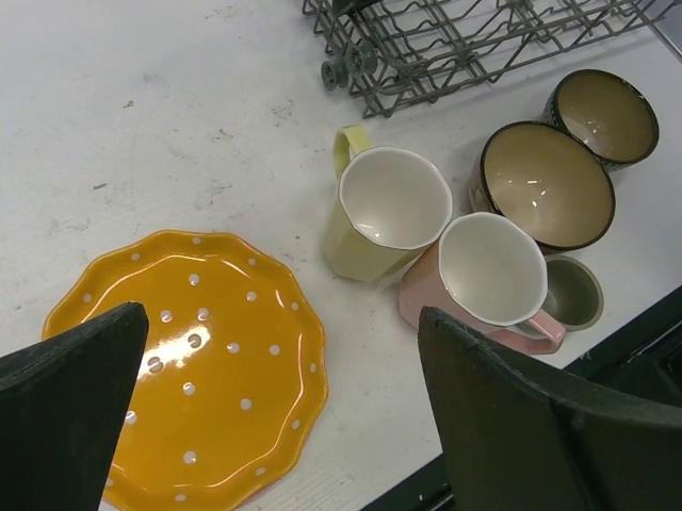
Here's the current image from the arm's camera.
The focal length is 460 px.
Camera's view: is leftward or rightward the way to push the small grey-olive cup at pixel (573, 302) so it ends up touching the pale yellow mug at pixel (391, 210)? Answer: leftward
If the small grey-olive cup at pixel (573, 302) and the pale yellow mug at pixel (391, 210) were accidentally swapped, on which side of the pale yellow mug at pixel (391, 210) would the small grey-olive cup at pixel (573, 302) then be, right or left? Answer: left
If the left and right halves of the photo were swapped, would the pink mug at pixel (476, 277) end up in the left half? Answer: yes
